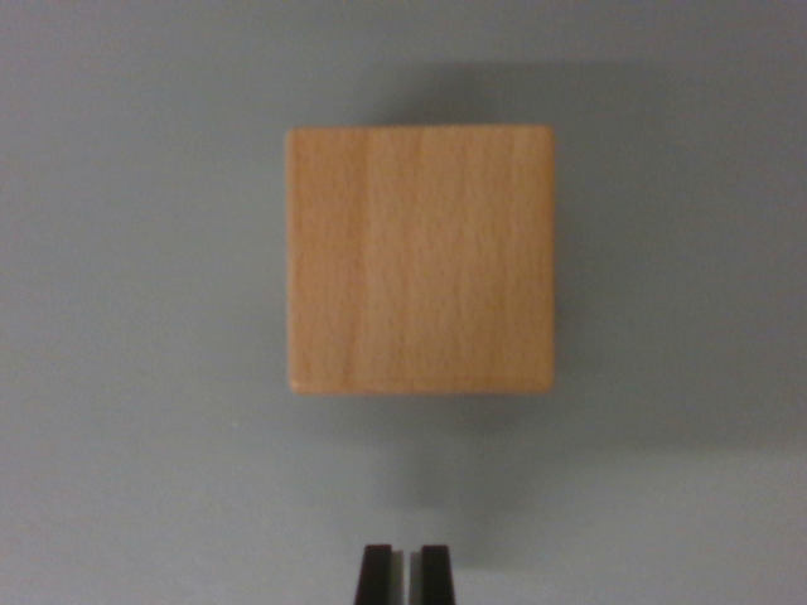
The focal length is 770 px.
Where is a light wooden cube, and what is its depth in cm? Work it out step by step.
Position in the image: (421, 227)
Edge pixels: (419, 127), (422, 392)
Size in the image = sqrt((422 - 419)^2 + (392 - 127)^2) = 265 px
True size ≈ 4.3 cm
Distance = focal length * true size / size in the image = 770 * 4.3 / 265 = 12.5 cm
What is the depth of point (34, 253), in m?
0.17
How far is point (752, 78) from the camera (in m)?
0.17
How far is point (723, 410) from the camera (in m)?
0.17
